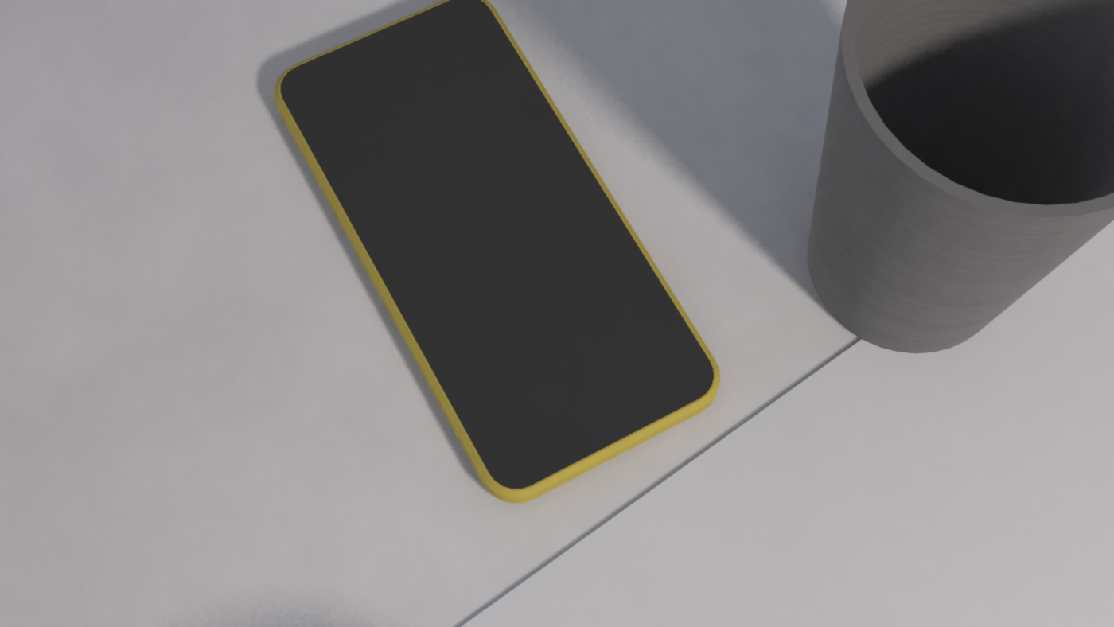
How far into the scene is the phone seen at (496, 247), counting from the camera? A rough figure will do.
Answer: Approximately 44 centimeters.
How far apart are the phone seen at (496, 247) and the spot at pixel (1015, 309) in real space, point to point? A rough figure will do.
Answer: Approximately 15 centimeters.
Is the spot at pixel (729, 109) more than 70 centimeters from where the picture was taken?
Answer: Nope.
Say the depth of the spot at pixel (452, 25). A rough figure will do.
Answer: Approximately 46 centimeters.
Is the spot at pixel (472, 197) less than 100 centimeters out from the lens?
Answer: Yep.
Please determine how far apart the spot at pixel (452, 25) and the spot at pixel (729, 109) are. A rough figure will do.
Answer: Approximately 9 centimeters.
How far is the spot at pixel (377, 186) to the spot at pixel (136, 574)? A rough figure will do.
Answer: Approximately 13 centimeters.
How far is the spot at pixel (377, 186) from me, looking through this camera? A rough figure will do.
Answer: Approximately 44 centimeters.
